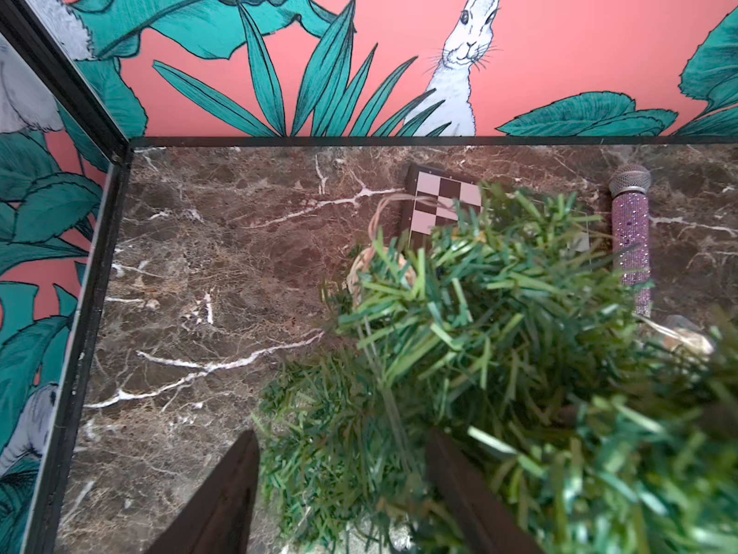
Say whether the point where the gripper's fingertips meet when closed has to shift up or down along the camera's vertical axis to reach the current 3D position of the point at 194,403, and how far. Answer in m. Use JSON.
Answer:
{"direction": "down", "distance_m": 0.090}

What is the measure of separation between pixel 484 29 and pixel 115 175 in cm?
59.0

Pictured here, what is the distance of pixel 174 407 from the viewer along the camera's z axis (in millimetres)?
342

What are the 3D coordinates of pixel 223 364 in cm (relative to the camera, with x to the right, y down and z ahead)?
(-17.9, 9.9, 36.7)

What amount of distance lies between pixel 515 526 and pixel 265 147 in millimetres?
521

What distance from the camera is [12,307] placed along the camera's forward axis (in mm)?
305

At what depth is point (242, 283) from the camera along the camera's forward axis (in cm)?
40.4

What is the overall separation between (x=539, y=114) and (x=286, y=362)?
1.876 ft

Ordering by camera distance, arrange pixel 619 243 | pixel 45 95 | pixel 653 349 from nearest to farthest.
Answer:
pixel 653 349 → pixel 45 95 → pixel 619 243

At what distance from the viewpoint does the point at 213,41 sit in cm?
36.9

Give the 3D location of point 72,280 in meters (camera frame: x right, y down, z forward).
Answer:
(-0.410, 0.005, 0.391)

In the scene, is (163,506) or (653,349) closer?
(653,349)

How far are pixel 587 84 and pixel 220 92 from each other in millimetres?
575

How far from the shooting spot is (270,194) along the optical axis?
0.455m

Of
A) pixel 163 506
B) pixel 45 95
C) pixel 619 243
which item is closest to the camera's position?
pixel 163 506

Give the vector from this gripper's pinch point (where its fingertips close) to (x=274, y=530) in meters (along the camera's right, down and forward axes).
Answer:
(-0.091, 0.200, 0.227)

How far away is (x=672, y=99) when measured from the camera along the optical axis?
579 millimetres

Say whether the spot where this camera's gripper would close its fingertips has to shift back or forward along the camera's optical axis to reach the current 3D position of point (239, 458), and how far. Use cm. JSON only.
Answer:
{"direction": "back", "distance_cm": 1.7}

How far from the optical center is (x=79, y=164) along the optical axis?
411 mm

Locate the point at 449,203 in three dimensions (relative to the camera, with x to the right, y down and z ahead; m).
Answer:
(0.114, -0.100, 0.463)

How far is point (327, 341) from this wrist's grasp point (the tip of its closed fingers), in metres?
0.304

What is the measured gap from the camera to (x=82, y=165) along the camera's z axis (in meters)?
0.417

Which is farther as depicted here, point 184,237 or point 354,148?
point 354,148

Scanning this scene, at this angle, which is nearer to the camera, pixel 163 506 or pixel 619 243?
pixel 163 506

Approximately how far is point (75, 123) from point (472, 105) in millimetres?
607

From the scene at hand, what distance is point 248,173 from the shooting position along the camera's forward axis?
1.514 feet

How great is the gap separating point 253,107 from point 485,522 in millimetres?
531
